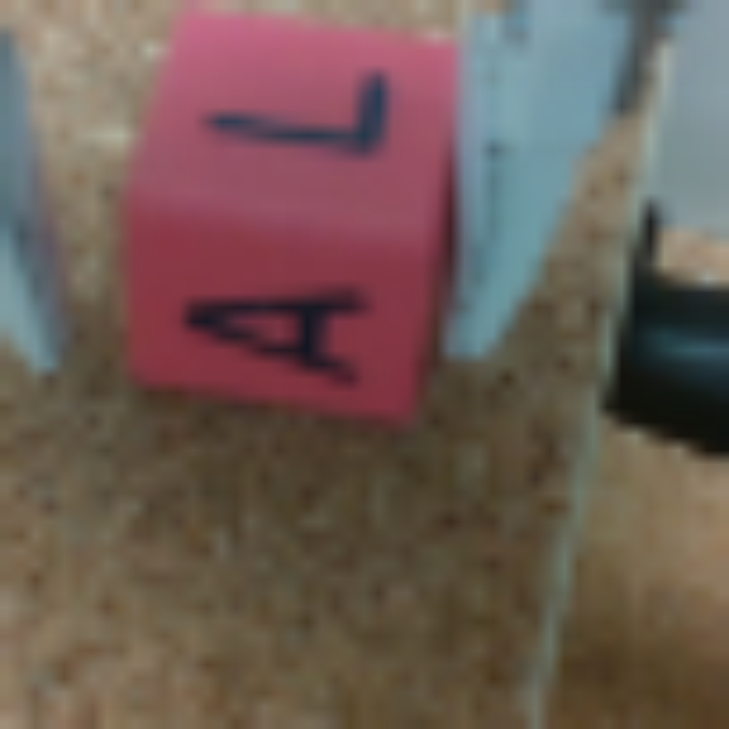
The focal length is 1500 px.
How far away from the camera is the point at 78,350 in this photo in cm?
19.1

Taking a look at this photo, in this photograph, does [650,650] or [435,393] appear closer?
[435,393]

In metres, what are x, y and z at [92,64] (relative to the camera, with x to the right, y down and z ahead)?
(-0.040, -0.045, 0.220)

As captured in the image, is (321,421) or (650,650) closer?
(321,421)

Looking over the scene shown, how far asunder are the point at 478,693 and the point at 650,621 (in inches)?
10.15

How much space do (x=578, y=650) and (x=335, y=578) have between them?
0.247 m

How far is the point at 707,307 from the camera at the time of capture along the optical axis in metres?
0.286

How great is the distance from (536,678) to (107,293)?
73 mm

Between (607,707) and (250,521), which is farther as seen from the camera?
(607,707)

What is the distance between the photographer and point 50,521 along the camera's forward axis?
17.7cm

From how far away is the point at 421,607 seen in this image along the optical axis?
0.175 metres

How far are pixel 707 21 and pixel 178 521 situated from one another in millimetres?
290

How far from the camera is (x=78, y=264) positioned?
199 mm

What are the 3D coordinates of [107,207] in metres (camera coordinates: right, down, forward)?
(-0.035, -0.022, 0.205)

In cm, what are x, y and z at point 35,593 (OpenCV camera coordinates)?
(-3.7, 2.6, 17.2)

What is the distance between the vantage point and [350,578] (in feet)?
0.579

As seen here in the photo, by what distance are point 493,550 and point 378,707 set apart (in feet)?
0.080

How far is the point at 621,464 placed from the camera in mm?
440

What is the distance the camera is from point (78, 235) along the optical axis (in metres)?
0.202

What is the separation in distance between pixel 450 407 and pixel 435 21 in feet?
0.233

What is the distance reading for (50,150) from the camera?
0.690 feet
